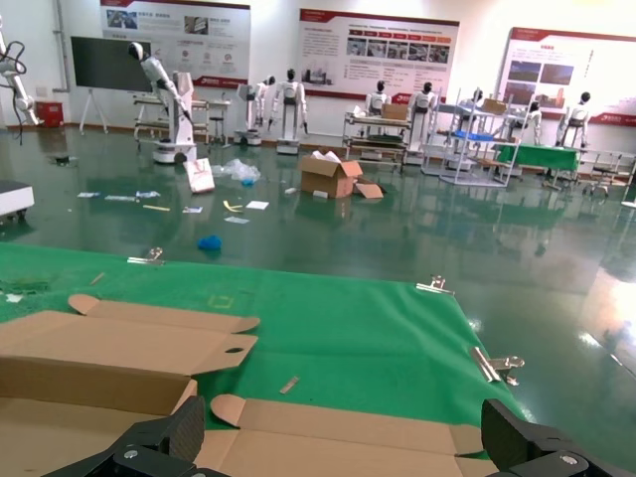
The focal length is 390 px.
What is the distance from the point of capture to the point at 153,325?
57.9cm

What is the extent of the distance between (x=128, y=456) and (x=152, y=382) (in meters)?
0.346

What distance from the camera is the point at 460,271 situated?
2.803 m

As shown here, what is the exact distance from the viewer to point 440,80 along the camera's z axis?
5835 mm

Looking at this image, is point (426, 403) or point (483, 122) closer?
point (426, 403)

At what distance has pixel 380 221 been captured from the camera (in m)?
3.735

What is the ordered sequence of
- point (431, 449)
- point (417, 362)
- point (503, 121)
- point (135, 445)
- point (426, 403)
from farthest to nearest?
point (503, 121), point (417, 362), point (426, 403), point (431, 449), point (135, 445)

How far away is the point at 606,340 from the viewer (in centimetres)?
201.1

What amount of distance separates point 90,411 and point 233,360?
6.30 inches

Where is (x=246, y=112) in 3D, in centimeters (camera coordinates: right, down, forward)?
(-116.1, -203.6, 617.1)

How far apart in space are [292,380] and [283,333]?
10.7 centimetres

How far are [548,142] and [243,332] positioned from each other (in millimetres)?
6529

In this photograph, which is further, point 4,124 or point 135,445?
point 4,124

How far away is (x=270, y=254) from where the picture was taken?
2.801 meters

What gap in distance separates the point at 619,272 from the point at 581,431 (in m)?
2.148

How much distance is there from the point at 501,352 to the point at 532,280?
106.2 cm

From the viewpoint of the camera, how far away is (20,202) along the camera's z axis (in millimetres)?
2752

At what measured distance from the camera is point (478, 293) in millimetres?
2484

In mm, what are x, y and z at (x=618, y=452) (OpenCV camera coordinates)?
(1011, 717, 1306)

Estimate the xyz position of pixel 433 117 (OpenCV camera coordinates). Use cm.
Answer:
(170.9, -185.4, 583.7)

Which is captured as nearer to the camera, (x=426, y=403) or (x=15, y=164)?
(x=426, y=403)

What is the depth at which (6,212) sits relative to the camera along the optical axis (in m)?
2.650

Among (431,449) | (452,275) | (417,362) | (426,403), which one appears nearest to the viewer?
(431,449)
